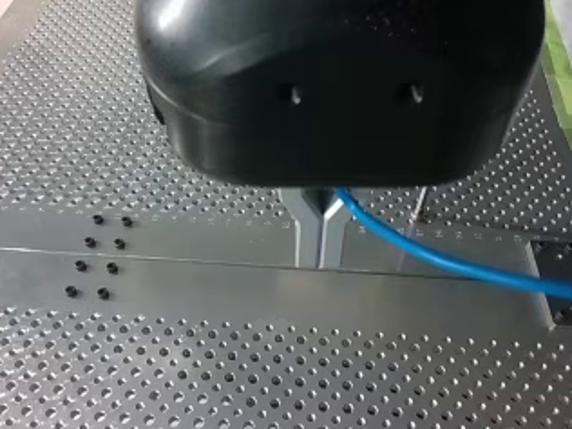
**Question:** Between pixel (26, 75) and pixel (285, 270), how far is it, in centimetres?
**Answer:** 46.8 cm

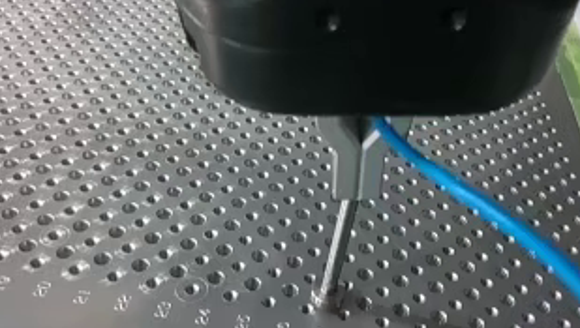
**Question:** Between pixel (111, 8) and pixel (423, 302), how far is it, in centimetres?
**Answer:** 40.0 cm

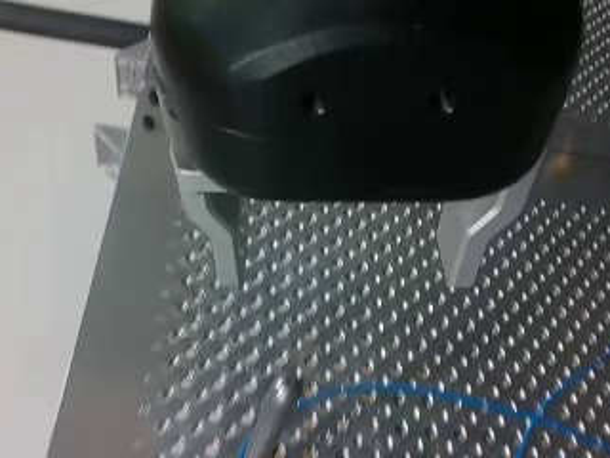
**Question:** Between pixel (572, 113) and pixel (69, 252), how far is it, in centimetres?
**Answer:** 50.6 cm

